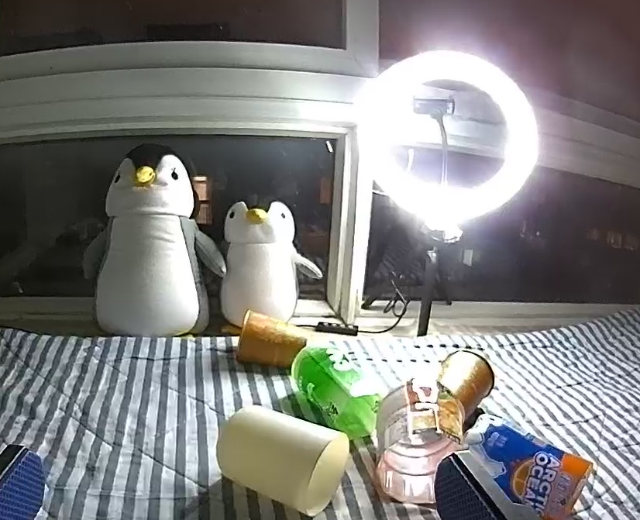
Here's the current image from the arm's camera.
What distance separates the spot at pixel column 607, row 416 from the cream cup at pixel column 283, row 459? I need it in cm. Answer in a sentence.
The distance of the spot at pixel column 607, row 416 from the cream cup at pixel column 283, row 459 is about 47.6 cm.
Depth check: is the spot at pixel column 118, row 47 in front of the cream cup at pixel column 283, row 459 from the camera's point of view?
No.
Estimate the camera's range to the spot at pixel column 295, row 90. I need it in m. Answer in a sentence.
The spot at pixel column 295, row 90 appears at a camera distance of 0.736 m.
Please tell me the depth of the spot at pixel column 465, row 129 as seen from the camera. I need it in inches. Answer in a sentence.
The distance from the camera to the spot at pixel column 465, row 129 is 31.1 in.
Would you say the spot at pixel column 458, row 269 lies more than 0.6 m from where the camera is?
Yes.
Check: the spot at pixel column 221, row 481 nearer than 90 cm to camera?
Yes.
